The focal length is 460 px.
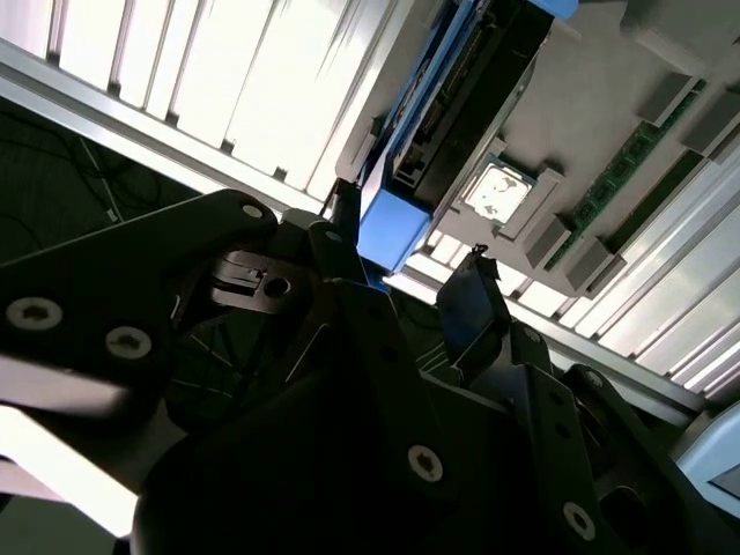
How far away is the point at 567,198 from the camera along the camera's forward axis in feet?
0.989

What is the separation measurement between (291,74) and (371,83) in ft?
0.163

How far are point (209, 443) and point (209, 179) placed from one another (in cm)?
28.5

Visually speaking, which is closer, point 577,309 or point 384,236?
point 384,236

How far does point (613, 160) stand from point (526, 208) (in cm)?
6.0

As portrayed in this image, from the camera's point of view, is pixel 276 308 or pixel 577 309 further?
pixel 577 309

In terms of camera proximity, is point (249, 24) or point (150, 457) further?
point (249, 24)

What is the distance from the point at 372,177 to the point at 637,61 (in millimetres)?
193

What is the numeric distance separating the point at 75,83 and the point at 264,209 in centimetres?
26.9

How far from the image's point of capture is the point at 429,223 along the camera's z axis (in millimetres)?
157

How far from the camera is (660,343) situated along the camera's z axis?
1.192ft

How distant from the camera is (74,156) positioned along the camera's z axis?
1165 mm

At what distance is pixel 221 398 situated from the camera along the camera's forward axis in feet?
5.072

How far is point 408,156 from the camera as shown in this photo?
14.9 centimetres

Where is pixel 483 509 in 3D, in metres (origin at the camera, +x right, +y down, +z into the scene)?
(0.018, 0.036, 0.069)

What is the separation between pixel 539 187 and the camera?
11.43 inches

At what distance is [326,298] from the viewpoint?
9.4cm

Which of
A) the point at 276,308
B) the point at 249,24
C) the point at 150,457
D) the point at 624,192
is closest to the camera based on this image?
the point at 150,457

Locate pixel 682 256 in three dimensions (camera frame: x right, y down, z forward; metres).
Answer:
(0.225, -0.014, 0.325)

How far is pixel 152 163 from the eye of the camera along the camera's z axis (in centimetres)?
31.6

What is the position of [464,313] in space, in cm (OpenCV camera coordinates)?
(2.9, 1.2, 13.9)

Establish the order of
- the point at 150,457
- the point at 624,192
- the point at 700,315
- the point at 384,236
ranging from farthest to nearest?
the point at 700,315 > the point at 624,192 > the point at 384,236 > the point at 150,457

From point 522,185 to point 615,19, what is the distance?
0.101 meters
